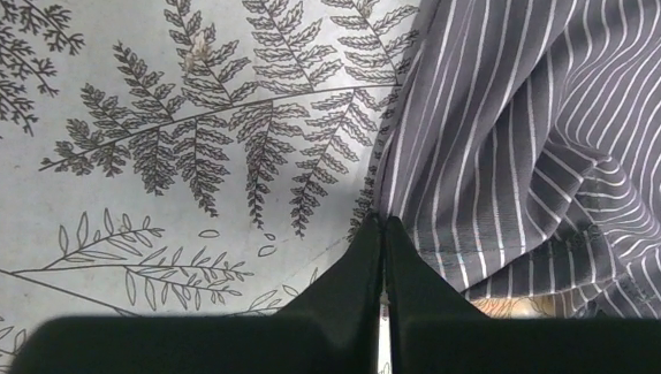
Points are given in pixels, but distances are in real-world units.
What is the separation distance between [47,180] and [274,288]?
64 mm

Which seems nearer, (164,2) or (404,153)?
(164,2)

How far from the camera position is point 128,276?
13.7cm

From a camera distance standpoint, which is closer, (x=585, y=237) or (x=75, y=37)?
(x=75, y=37)

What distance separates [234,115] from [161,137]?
0.018 metres

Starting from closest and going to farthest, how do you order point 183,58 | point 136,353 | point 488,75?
point 136,353, point 183,58, point 488,75

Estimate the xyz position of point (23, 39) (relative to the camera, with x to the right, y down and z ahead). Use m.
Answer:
(-0.065, -0.032, 0.112)

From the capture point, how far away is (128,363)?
1.35 inches

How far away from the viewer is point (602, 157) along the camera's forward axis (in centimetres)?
15.3

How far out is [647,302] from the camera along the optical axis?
187 millimetres

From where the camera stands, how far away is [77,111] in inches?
4.72

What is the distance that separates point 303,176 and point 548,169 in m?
0.079

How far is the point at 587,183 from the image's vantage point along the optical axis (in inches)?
6.13

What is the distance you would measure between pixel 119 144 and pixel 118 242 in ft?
0.084

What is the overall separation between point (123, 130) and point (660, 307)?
0.669 feet

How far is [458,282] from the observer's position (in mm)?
157

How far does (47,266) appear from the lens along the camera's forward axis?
13.0cm

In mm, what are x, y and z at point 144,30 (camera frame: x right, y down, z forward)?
(-42, -36, 118)

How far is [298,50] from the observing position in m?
0.129

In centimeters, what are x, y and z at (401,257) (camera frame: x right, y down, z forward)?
(1.6, 1.5, 10.8)

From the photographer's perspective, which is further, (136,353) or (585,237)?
(585,237)

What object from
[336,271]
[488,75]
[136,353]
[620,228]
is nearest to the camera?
[136,353]

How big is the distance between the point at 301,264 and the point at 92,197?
2.27 inches
